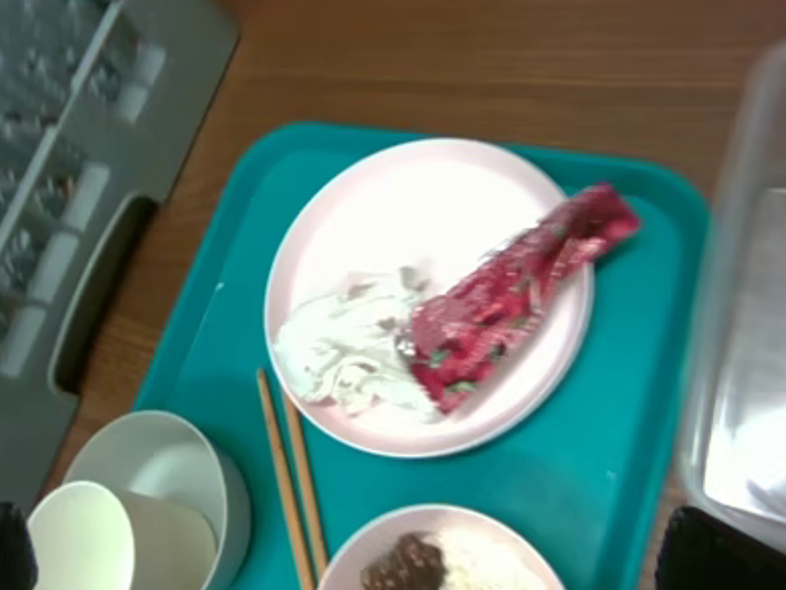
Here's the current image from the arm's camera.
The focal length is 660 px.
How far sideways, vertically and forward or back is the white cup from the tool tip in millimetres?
left 101 millimeters, down 159 millimeters and forward 157 millimeters
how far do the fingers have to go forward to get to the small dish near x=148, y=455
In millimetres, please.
approx. 259 millimeters
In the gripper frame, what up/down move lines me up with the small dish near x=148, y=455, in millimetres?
down 187 millimeters
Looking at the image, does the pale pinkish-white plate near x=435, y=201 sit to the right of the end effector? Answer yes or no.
yes
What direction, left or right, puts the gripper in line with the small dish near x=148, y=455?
left
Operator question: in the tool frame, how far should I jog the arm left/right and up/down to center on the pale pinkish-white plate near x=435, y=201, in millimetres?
right 54 millimeters and down 39 millimeters
